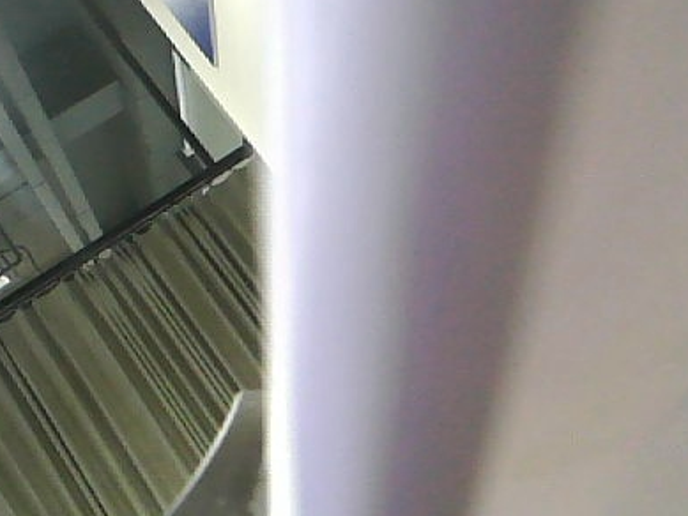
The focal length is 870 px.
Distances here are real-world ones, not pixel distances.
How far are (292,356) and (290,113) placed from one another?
1.7 cm

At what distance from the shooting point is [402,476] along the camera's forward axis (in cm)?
32.8

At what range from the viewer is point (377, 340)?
0.056m

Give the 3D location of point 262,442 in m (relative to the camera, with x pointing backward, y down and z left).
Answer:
(-0.100, 0.021, 0.009)

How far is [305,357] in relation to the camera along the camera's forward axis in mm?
59

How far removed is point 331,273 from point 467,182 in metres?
0.010

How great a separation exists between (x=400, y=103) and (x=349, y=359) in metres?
0.017

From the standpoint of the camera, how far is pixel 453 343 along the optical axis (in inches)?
2.40

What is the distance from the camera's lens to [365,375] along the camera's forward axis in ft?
0.206

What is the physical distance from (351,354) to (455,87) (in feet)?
0.060

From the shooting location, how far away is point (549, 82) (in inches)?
3.73

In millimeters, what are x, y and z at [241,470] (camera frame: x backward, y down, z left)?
(-93, 22, 11)

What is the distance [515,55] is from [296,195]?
0.64 inches

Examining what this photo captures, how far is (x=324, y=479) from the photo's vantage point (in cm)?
9.2

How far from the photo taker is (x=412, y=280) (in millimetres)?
55

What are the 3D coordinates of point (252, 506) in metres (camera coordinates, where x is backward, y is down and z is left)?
(-0.086, 0.024, 0.009)

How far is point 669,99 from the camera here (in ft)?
0.877
